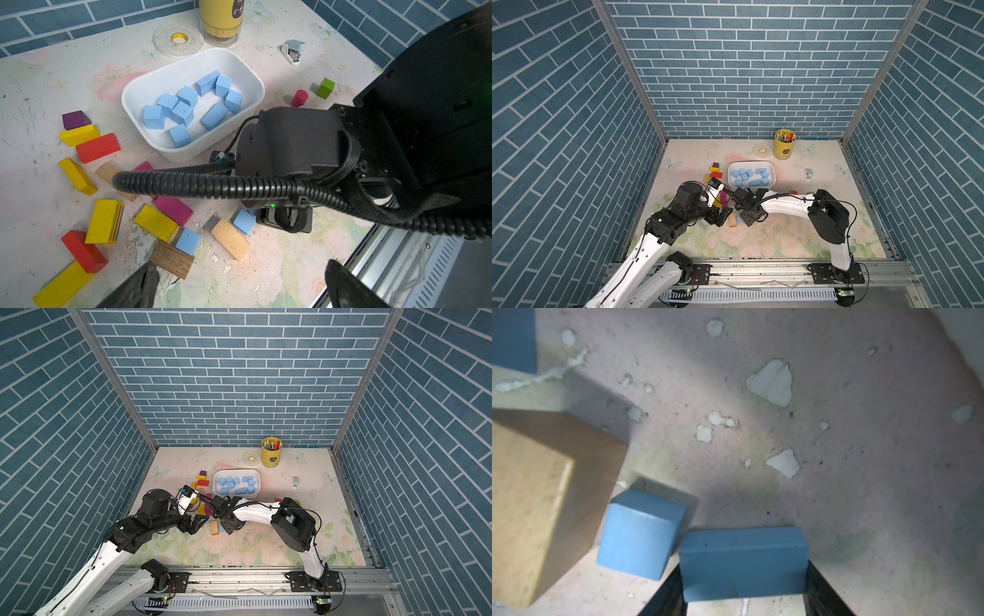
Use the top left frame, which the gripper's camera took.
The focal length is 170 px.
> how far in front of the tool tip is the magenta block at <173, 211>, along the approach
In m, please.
0.155 m more.
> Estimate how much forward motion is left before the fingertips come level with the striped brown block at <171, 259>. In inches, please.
About 4.1 in along the axis.
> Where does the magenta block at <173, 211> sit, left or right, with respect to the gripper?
Left, I think.
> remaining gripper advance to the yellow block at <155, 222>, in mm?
Approximately 139 mm.
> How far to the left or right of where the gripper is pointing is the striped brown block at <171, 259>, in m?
It comes to 0.101 m to the left.
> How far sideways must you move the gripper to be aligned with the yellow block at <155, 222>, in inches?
That's 5.2 in to the left.
